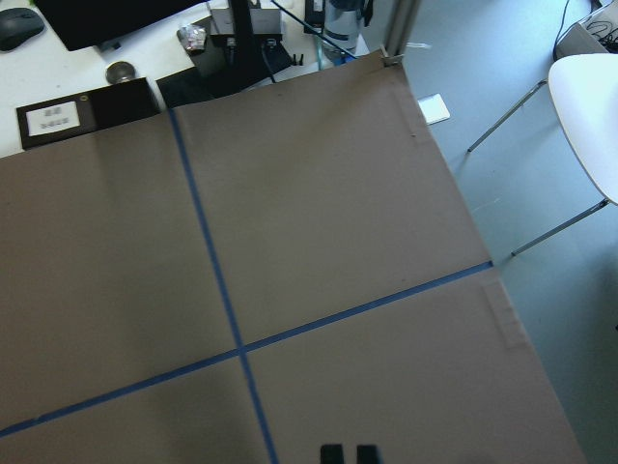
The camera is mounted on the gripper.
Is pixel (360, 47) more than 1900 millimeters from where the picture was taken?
No.

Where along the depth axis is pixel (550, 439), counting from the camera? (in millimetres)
628 millimeters.

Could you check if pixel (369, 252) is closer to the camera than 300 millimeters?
No.

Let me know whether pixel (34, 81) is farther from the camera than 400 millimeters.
Yes.

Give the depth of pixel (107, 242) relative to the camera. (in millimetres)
676 millimeters.

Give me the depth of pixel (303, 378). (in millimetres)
637 millimeters.

